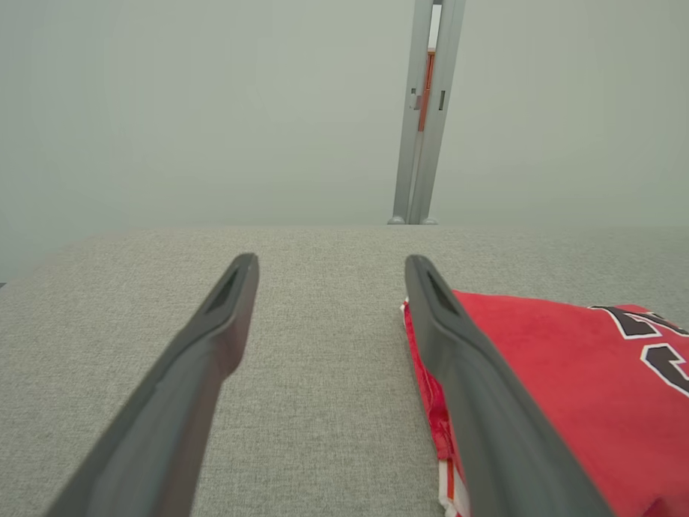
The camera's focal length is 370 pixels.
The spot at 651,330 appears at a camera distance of 26 centimeters.
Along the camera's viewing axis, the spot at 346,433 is 22 centimeters out.
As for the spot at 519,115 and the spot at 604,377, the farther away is the spot at 519,115.
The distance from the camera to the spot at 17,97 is 62 centimeters.
